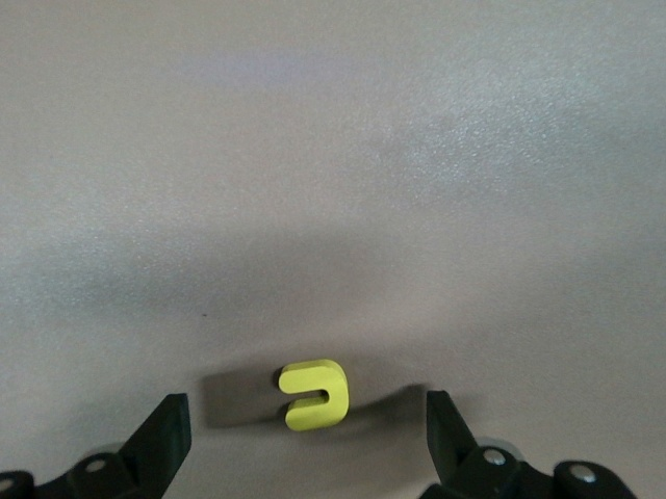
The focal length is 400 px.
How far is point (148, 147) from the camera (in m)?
0.145
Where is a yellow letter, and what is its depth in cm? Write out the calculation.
Location: (323, 411)
Endpoints: (309, 361), (320, 427)
Size in pixels = sqrt((320 - 309)^2 + (427 - 361)^2) = 67 px
Real size: about 2.5 cm
Distance from the camera = focal length * real size / size in pixels = 400 * 2.5 / 67 = 14.9 cm
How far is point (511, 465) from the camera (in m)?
0.100
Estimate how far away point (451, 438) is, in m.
0.116
